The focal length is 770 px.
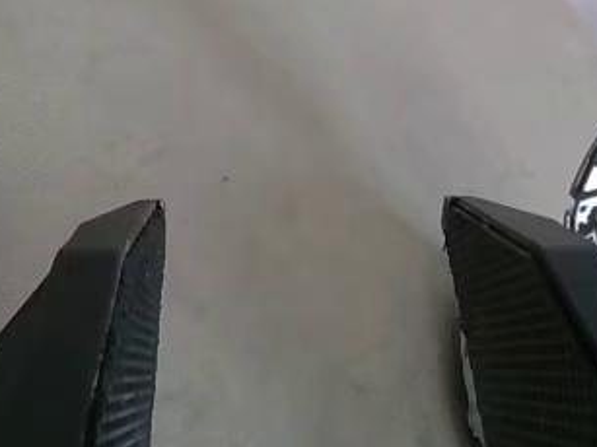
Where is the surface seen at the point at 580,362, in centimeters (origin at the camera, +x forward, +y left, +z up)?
(7.1, -2.4, -1.2)

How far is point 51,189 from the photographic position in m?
0.142

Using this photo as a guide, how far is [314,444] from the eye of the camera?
172 millimetres

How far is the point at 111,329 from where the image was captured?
73 millimetres

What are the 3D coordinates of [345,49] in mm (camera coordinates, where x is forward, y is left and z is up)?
(271, -16, 62)

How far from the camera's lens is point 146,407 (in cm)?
9.5

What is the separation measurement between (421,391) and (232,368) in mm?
73

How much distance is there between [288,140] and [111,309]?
0.147 meters

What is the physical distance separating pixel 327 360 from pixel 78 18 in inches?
3.92

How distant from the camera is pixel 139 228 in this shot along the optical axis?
0.339ft

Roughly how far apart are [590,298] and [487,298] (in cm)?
2.0

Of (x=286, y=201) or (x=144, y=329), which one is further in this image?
(x=286, y=201)

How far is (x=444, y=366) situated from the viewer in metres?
0.231

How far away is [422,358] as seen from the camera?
224 millimetres

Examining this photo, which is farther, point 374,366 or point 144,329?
point 374,366

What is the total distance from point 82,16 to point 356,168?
0.103 meters

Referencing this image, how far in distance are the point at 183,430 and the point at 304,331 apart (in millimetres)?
50

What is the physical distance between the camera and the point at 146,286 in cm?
10.3

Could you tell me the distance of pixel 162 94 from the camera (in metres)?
0.181

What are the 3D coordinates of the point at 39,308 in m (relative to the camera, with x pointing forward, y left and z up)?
(0.078, 0.027, -0.009)
